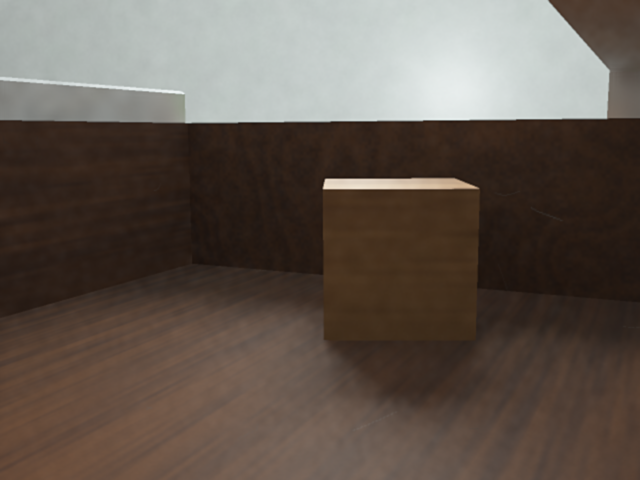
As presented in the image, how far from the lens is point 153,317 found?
8.06 inches

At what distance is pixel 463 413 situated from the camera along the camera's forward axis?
134 mm

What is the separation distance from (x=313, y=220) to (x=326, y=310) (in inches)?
3.39

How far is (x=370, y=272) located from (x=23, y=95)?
0.120 metres

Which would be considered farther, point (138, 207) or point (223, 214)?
point (223, 214)

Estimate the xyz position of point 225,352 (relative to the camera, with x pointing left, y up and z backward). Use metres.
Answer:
(0.022, -0.027, -0.172)

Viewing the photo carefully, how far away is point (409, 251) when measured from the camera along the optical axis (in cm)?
17.8

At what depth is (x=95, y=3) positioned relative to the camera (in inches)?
110.77

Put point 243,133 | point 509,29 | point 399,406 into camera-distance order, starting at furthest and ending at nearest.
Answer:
1. point 509,29
2. point 243,133
3. point 399,406

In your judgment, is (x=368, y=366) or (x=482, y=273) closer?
(x=368, y=366)

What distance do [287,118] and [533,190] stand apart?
2.544m

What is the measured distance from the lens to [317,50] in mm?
2668

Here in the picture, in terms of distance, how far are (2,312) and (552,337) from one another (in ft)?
0.492

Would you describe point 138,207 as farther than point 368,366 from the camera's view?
Yes

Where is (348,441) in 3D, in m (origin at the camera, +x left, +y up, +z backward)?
(-0.005, -0.034, -0.122)

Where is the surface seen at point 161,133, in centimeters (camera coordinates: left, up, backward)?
(5.8, 3.9, -26.6)

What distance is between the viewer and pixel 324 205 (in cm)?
17.7

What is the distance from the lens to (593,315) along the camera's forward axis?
0.205m

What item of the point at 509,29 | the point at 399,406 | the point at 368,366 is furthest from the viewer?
the point at 509,29

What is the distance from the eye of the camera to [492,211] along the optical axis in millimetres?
235

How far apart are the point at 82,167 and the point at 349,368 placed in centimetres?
11.9

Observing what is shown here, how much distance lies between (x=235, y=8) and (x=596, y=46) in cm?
270.3

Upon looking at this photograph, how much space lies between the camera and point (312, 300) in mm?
224
